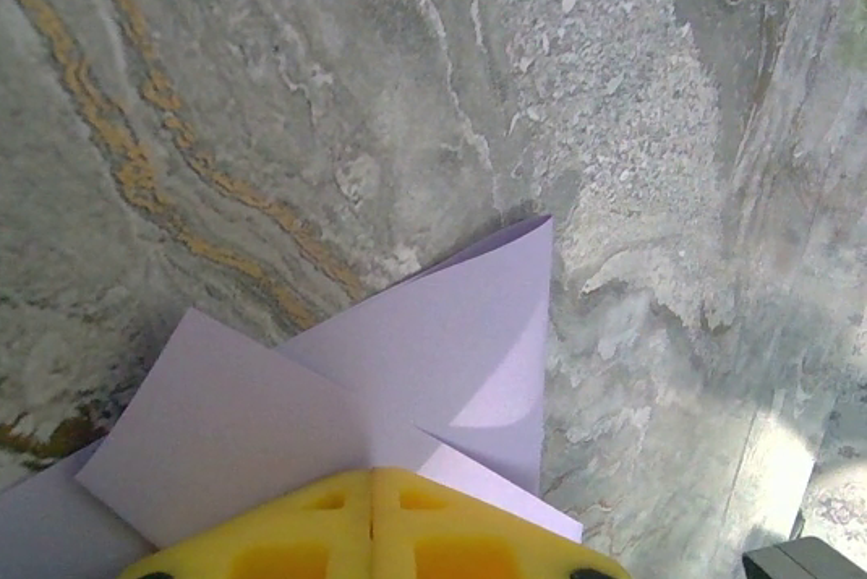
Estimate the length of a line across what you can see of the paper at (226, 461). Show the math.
Real span ~ 2.4 cm
Edges: (173, 542), (293, 363)
Span in pixels = sqrt((293 - 173)**2 + (542 - 363)**2) = 216 px
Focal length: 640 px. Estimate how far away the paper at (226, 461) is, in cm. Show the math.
Distance = focal length * real span / span in pixels = 640 * 2.4 / 216 = 7.1 cm
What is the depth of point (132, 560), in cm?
6.8
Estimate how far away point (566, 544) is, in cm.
6.8
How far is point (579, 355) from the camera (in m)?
0.135
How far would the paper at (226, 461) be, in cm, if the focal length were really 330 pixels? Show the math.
Distance = focal length * real span / span in pixels = 330 * 2.4 / 216 = 3.7 cm
